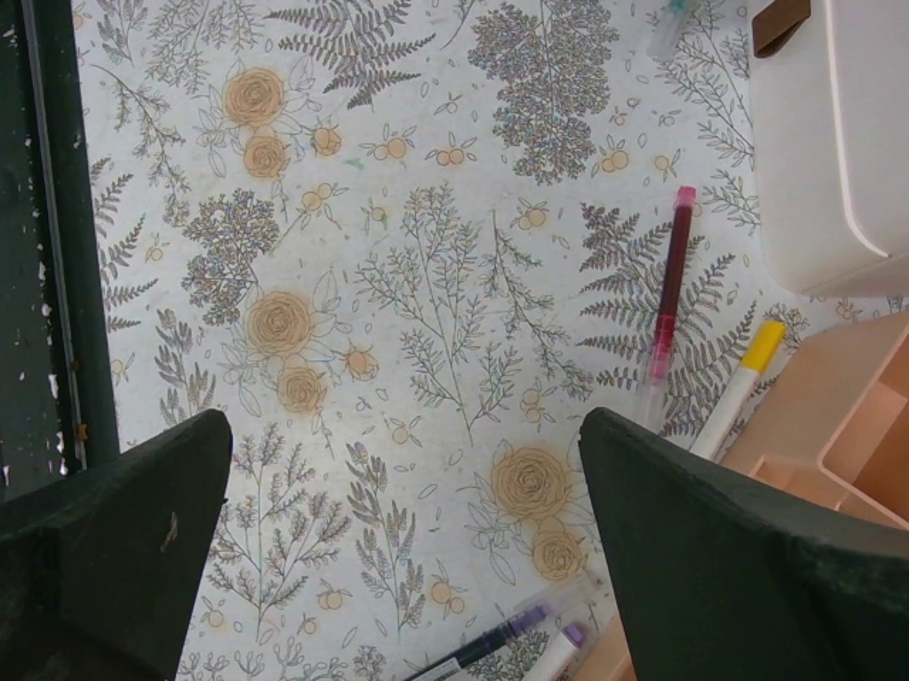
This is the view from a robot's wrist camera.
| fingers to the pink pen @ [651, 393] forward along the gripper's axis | 116 mm |
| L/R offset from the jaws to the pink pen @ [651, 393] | 135 mm right |
